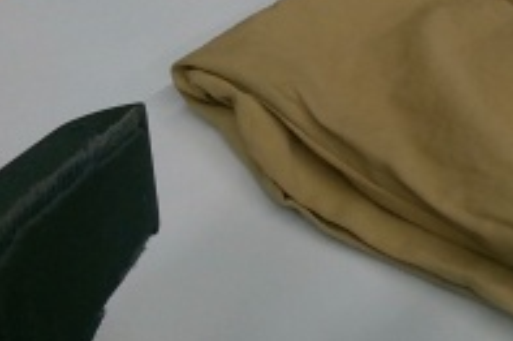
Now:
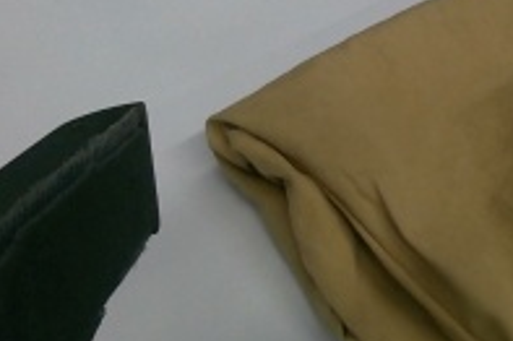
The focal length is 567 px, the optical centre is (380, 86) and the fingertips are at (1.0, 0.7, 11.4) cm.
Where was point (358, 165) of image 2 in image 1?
[283, 79]
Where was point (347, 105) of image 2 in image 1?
[277, 44]
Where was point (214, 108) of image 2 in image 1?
[176, 58]
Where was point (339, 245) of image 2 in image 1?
[275, 137]
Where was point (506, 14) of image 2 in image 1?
out of view
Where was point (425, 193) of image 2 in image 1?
[341, 98]
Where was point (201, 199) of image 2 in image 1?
[176, 128]
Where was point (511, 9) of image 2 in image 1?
out of view
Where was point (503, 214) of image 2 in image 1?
[399, 104]
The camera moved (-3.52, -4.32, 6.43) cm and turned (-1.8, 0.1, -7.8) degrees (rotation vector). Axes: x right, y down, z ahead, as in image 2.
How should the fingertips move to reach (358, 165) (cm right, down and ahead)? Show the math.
In image 1: (283, 79)
Lens distortion: small
Corrected for the turn = (283, 79) rotated by (1.8, -0.1, 7.8) degrees = (285, 48)
Disparity in y = 48 - 165 = -117 px
Pixels from centre = 48 - 86 = -38 px
Depth = (focal length * move down - pixels from centre * move ahead) / disparity = (567 * (-4.32) - (-38) * 6.43) / (-117) = (-2449.44 - (-244.34)) / (-117) = -2205.1 / (-117) = 18.8 cm
Right of the camera = (x - centre x) * depth / focal length = (358 - 380) * 18.8 / 567 = -0.7 cm
Down from the camera = (y - centre y) * depth / focal length = (165 - 86) * 18.8 / 567 = 2.6 cm
From the fingertips = (right, down, depth) - fingertips = (-0.7, 2.6, 18.8) - (1.0, 0.7, 11.4) = (-1.7, 1.9, 7.4) cm
Would the fingertips close on that exact spot? no
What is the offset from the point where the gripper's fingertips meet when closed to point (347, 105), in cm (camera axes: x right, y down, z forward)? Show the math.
In image 1: (277, 44)
Lens distortion: small
Corrected for the turn = (277, 44) rotated by (1.8, -0.1, 7.8) degrees = (284, 12)
Disparity in y = 12 - 105 = -93 px
Pixels from centre = 12 - 86 = -74 px
Depth = (focal length * move down - pixels from centre * move ahead) / disparity = (567 * (-4.32) - (-74) * 6.43) / (-93) = (-2449.44 - (-475.82)) / (-93) = -1973.62 / (-93) = 21.2 cm
Right of the camera = (x - centre x) * depth / focal length = (347 - 380) * 21.2 / 567 = -1.2 cm
Down from the camera = (y - centre y) * depth / focal length = (105 - 86) * 21.2 / 567 = 0.7 cm
From the fingertips = (right, down, depth) - fingertips = (-1.2, 0.7, 21.2) - (1.0, 0.7, 11.4) = (-2.2, 0.0, 9.8) cm
Would the fingertips close on that exact spot? no
